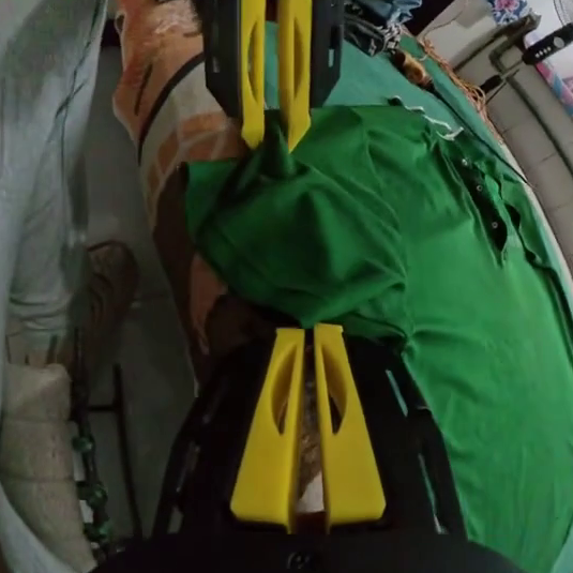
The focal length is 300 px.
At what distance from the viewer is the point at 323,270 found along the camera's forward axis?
21.7 cm

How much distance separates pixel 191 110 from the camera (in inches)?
11.38

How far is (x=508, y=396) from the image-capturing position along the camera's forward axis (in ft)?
0.988

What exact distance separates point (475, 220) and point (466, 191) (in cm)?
5.0

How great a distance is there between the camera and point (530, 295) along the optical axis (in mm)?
442

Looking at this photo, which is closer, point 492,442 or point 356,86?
point 492,442

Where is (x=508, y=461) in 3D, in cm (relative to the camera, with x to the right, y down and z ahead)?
(27.1, 20.6, 26.2)

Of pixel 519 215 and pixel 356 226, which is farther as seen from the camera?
pixel 519 215

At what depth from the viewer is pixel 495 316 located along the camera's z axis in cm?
34.3

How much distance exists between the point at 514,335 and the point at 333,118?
382mm

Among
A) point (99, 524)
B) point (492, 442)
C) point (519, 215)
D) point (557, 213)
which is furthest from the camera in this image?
point (557, 213)

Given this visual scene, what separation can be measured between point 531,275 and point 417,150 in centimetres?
36.1

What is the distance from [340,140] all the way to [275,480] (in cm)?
30.7

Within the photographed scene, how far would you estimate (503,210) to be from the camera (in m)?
0.501

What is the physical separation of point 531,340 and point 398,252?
35.0 cm

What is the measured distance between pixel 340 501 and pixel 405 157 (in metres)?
0.393

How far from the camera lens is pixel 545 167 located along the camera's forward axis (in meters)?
1.101

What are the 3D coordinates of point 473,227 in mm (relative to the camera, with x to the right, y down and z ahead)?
(269, -94, 385)

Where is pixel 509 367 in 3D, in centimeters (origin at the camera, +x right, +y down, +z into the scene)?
(29.9, 10.1, 32.4)

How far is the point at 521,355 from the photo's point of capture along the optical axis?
0.352 m

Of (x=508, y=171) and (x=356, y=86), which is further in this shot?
(x=508, y=171)

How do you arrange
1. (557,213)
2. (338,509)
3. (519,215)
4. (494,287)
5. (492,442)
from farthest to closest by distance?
1. (557,213)
2. (519,215)
3. (494,287)
4. (492,442)
5. (338,509)

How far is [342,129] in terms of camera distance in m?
0.298
